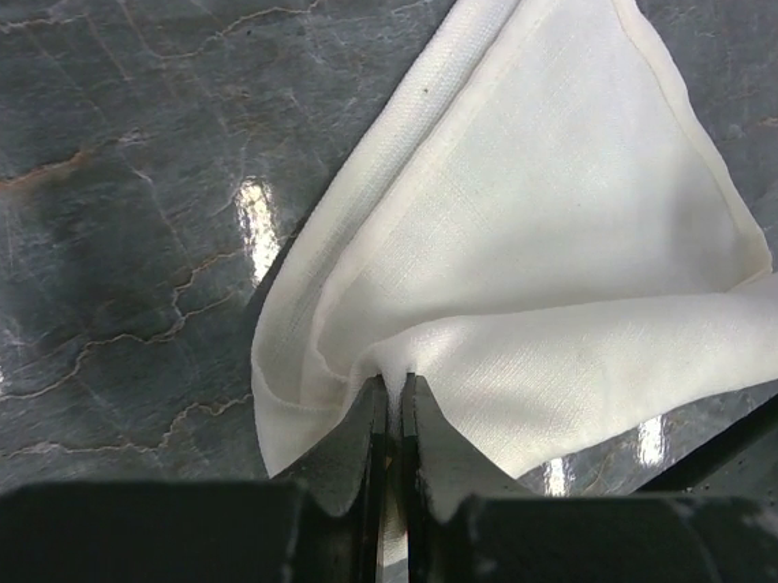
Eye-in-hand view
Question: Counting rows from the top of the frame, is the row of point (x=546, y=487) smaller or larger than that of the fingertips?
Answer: Larger

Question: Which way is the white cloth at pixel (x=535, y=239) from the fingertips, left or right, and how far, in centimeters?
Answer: Right 5 centimeters

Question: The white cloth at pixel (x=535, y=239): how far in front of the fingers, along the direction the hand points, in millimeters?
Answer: 62 millimeters

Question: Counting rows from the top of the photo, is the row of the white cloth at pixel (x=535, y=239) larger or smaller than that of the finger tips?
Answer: Smaller

